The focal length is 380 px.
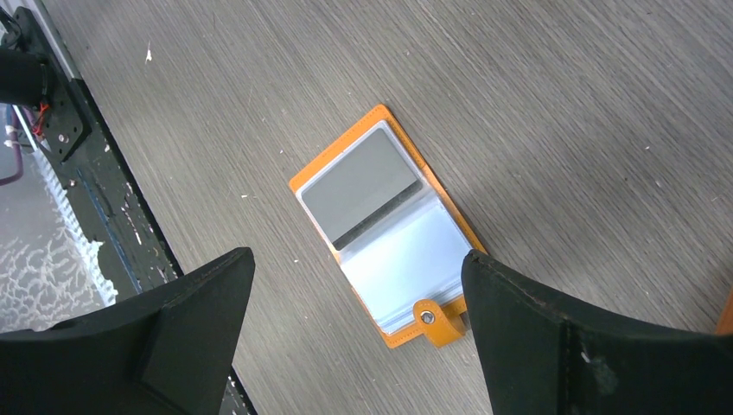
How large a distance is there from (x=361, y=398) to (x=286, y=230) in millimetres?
153

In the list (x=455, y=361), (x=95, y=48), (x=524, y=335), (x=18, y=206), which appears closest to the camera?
(x=524, y=335)

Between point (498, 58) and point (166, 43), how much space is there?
1.053ft

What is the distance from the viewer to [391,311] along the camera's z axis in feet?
0.91

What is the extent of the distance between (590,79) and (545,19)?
4.8 cm

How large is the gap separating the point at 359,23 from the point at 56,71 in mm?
393

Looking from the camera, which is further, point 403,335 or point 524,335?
point 403,335

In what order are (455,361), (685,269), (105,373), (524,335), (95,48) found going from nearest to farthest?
(105,373), (524,335), (685,269), (455,361), (95,48)

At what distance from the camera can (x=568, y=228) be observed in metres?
0.23

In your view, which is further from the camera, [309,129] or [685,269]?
[309,129]

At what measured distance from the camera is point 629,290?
22.3cm

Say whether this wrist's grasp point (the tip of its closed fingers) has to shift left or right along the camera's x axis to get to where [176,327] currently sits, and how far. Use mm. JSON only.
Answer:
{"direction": "left", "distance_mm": 42}

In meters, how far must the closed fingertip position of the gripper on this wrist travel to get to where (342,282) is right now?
0.16

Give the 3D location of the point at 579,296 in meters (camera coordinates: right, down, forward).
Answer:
(0.137, 0.054, 0.234)

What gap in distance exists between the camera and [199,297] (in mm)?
101

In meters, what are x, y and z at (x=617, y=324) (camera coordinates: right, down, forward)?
(0.050, 0.022, 0.073)

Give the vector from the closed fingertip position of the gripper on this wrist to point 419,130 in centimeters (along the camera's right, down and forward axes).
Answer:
(4.5, -7.7, 12.1)

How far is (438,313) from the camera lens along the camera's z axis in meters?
0.25

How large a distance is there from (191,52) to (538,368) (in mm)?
392

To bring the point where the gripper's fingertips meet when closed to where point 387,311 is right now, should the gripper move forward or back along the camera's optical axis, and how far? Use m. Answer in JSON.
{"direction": "forward", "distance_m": 0.130}

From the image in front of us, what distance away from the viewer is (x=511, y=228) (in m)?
0.25

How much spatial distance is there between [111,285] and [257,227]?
22.6 cm

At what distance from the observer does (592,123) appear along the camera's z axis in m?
0.23

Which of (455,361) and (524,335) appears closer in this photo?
(524,335)

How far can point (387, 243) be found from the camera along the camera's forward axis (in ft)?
0.90

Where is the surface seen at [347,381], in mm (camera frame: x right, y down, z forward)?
(-12, 141, 310)

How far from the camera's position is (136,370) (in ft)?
0.24
